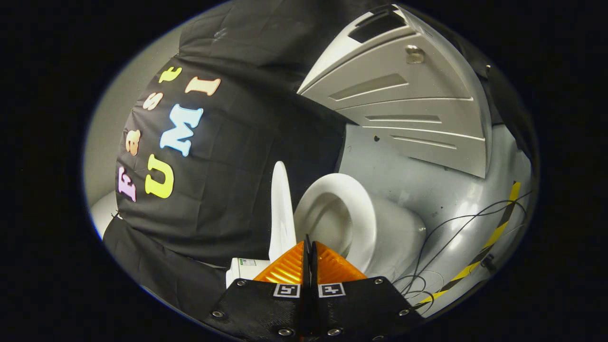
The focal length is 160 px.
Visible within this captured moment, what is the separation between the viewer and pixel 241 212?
0.99 metres

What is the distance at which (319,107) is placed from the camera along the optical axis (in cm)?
116.2

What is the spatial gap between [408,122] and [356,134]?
0.94 m

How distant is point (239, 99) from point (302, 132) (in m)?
0.57

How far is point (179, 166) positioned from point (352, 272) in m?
1.18

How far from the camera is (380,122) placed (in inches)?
15.00

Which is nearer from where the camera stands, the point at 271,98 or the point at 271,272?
the point at 271,272

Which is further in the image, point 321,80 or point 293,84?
point 293,84

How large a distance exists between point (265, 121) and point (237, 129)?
20.7 centimetres

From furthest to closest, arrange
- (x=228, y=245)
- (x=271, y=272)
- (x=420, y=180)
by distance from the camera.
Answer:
(x=228, y=245) → (x=420, y=180) → (x=271, y=272)

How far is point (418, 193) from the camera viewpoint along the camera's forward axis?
61.8cm

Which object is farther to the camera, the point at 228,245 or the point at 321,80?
the point at 228,245

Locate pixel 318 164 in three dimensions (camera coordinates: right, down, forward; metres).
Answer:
(0.067, -0.113, 1.203)

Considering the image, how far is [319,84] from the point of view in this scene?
11.12 inches

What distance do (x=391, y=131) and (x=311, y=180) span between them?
82.7 centimetres

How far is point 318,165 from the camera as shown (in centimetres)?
120.1

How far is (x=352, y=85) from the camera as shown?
0.775 feet

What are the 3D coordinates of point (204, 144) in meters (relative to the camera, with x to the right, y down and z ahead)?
(-0.718, -0.256, 0.854)

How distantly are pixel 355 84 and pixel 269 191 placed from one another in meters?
0.96

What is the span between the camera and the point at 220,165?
3.009ft

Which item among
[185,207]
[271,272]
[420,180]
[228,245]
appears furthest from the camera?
[228,245]

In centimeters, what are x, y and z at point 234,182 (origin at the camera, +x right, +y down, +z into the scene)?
(-51.2, 3.8, 96.3)

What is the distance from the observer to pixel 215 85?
2.639 feet
